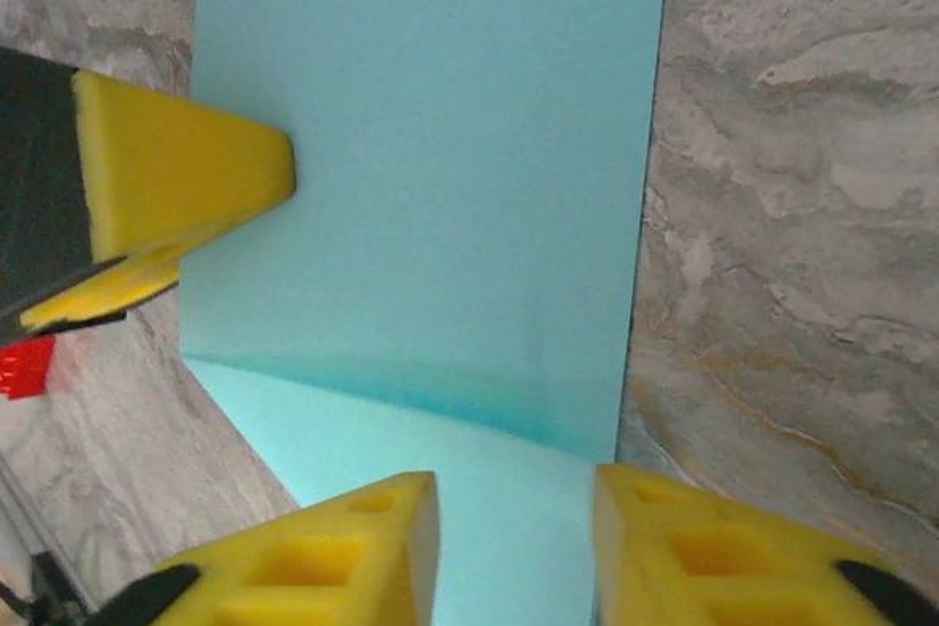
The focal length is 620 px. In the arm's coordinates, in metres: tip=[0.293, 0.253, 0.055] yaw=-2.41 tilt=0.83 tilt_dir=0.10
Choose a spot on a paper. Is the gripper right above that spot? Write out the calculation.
Paper: pixel (452, 57)
Spot straight below the gripper: (645, 441)
Offset right in the picture ≈ -0.042 m
Offset up in the picture ≈ 0.085 m
Picture right, in the arm's axes = (cos(yaw), sin(yaw)) = (cos(-2.41), sin(-2.41)) = (-0.744, -0.668)
Picture up, in the arm's axes = (-sin(yaw), cos(yaw)) = (0.668, -0.744)
Move = offset right × picture right + offset up × picture up = -0.042 × (-0.744, -0.668) + 0.085 × (0.668, -0.744) = (0.088, -0.035) m
Target = tip + move = (0.293, 0.253) + (0.088, -0.035) = (0.381, 0.218) m
Length of the move = √(0.088² + (-0.035)²) = 0.095 m
Lined up (within 0.02 m)? 0.095 ≥ 0.02, so no
